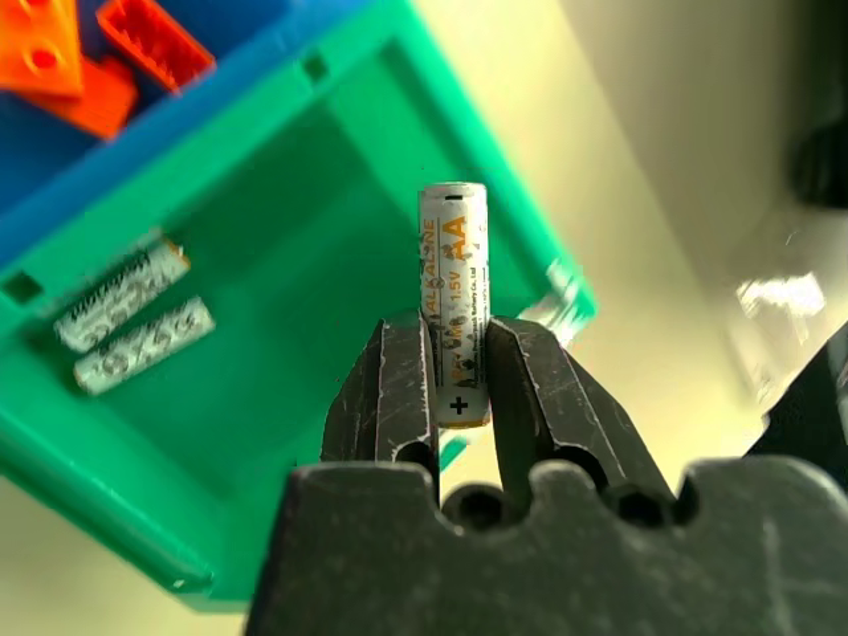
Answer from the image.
Query: Where is the battery located with respect to the camera? Answer as x, y, z in centimeters, with axes x forward, y left, z up.
Result: [10.3, -0.7, 2.1]
